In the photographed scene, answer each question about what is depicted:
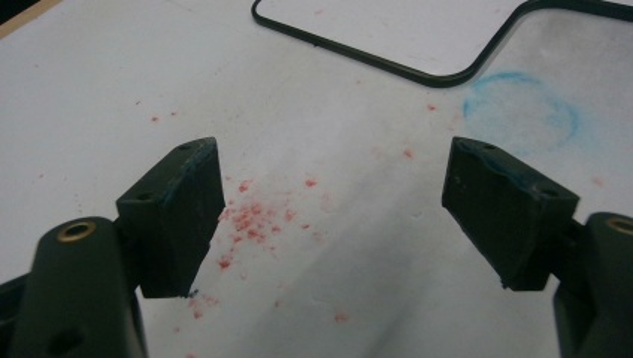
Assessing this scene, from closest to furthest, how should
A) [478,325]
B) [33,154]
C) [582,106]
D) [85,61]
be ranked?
1. [478,325]
2. [582,106]
3. [33,154]
4. [85,61]

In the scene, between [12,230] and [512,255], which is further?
[12,230]

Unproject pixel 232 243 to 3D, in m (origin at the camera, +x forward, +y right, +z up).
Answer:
(0.140, -0.036, -0.028)

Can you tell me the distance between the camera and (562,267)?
0.071 m

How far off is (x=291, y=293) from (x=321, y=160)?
61 millimetres

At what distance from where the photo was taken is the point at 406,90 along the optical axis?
0.164 meters

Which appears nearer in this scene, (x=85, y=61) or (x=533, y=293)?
(x=533, y=293)

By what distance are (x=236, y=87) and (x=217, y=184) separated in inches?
4.05

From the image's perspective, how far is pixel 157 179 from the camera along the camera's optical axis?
0.081 metres

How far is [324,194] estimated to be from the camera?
0.143m

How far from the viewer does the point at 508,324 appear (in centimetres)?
10.4

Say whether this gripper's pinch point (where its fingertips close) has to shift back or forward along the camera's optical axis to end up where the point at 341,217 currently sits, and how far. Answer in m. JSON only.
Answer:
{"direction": "forward", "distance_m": 0.028}

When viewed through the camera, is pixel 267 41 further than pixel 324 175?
Yes

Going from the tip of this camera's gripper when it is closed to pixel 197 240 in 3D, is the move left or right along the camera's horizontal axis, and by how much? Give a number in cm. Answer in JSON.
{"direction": "left", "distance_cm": 3.8}

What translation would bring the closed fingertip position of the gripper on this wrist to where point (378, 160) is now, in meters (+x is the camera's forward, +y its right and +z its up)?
(0.038, 0.023, 0.004)

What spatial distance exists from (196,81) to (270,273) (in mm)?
136

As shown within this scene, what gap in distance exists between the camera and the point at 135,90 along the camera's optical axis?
0.212 metres

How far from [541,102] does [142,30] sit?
0.890 feet

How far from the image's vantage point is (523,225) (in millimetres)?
74

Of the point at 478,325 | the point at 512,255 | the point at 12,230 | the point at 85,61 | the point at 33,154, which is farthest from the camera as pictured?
the point at 85,61

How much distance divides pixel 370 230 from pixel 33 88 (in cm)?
27.0

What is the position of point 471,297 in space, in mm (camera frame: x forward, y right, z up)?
(111, 53, -41)

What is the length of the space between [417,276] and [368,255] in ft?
0.063

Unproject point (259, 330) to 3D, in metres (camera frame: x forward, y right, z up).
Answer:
(0.119, -0.021, -0.056)

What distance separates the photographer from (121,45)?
9.66 inches

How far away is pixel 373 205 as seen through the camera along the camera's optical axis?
0.445ft

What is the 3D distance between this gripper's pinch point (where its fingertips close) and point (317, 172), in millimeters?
42
